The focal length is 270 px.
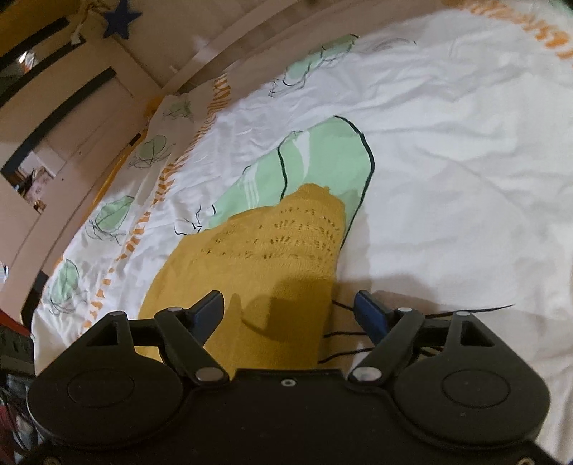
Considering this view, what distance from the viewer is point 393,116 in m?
0.223

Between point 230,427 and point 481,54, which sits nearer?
point 230,427

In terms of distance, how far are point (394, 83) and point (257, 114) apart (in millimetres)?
336

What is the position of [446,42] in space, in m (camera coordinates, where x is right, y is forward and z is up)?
(0.232, 0.267, 0.286)

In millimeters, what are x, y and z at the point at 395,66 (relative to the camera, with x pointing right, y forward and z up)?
(147, 299, 236)

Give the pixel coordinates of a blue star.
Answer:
(121, 19)

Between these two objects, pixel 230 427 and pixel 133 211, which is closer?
pixel 230 427

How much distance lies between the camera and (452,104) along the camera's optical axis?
18.6 cm

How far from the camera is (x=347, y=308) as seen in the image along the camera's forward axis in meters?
0.154

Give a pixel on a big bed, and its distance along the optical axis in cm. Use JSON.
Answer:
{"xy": [447, 171], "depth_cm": 16.3}

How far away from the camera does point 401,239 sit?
0.158 meters

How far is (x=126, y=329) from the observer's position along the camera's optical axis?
0.071 m

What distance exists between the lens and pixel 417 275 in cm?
13.7

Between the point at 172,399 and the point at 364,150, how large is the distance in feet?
0.754

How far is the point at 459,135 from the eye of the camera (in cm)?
17.0

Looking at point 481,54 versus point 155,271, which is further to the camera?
point 155,271

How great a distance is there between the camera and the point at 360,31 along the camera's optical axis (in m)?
0.538

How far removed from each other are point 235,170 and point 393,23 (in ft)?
1.727

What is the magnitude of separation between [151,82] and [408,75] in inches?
52.02

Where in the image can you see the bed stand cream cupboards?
[72, 107]
